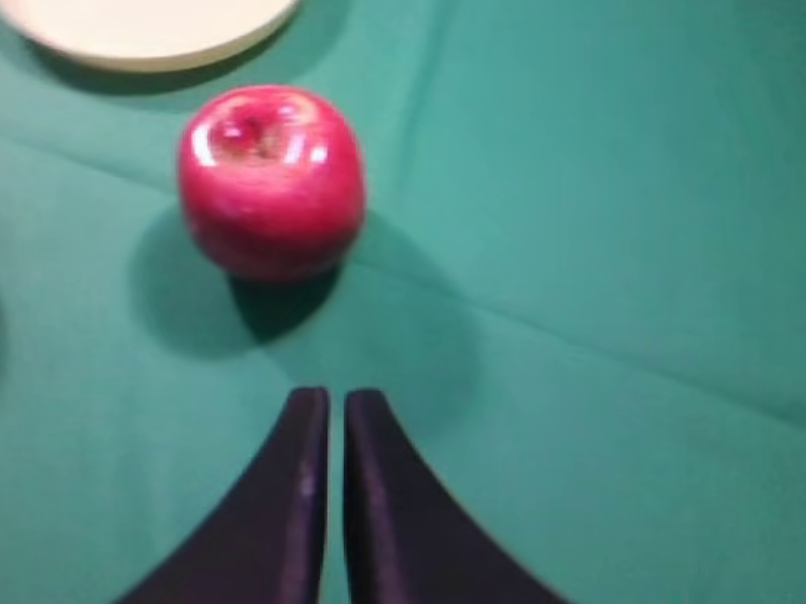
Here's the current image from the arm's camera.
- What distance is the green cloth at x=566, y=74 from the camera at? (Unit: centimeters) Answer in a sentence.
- The depth of the green cloth at x=566, y=74 is 37.9 centimeters.
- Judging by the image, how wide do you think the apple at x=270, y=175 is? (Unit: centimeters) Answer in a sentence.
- A gripper closing on the apple at x=270, y=175 needs an opening of about 7.0 centimeters.
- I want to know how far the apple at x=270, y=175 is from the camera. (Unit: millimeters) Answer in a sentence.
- In camera coordinates, the apple at x=270, y=175 has a depth of 266 millimeters.
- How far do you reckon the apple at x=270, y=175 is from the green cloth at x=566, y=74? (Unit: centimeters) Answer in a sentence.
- Measured point to point, the apple at x=270, y=175 and the green cloth at x=566, y=74 are 19.3 centimeters apart.
